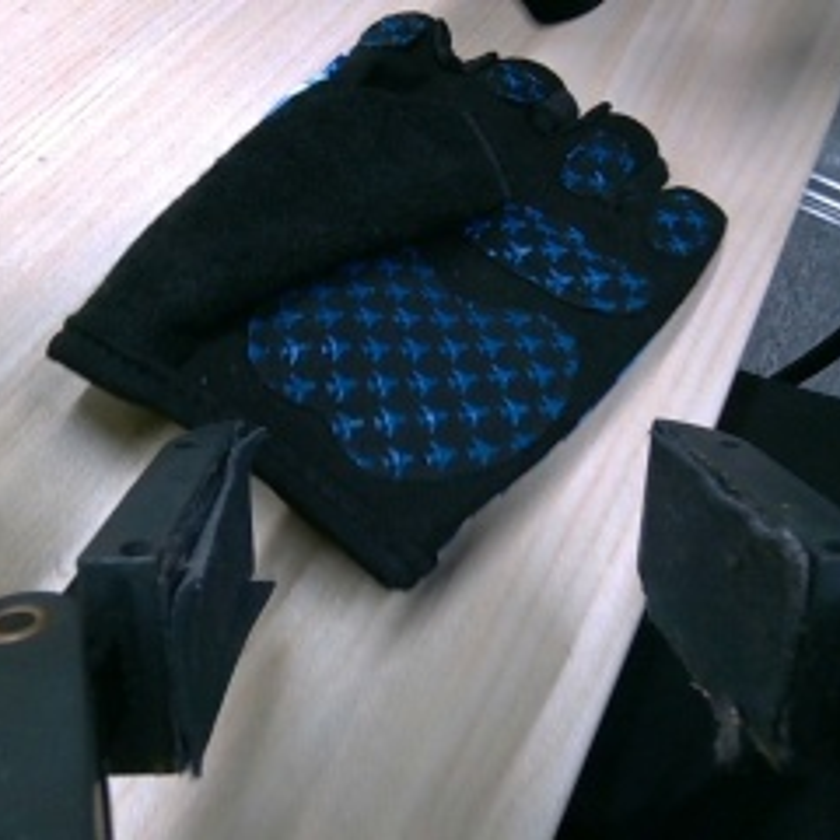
(1) I need the width of the glove at pixel x=418, y=337. Measure in inches. A rough figure will do. Number only.
Solution: 3
